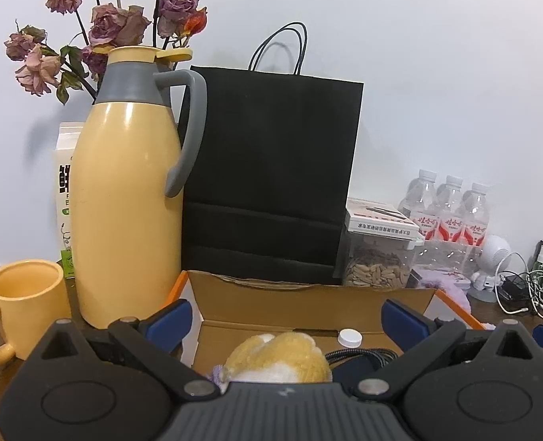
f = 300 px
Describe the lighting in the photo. The scene is evenly and brightly lit, with a pale wall in the background.
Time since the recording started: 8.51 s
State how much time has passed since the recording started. 8.51 s have passed since the recording started.
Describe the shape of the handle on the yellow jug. The handle is a long, curved loop that arches out from the top and bends down along the side.
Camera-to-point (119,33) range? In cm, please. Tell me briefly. 27.9 cm, roughly.
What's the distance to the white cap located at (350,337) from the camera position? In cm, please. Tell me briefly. 33.3 cm.
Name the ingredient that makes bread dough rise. Yeast
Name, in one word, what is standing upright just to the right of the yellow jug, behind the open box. Bag
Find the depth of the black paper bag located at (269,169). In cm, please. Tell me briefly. Depth: 40.8 cm.
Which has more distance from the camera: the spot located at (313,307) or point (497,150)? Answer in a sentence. It would be point (497,150).
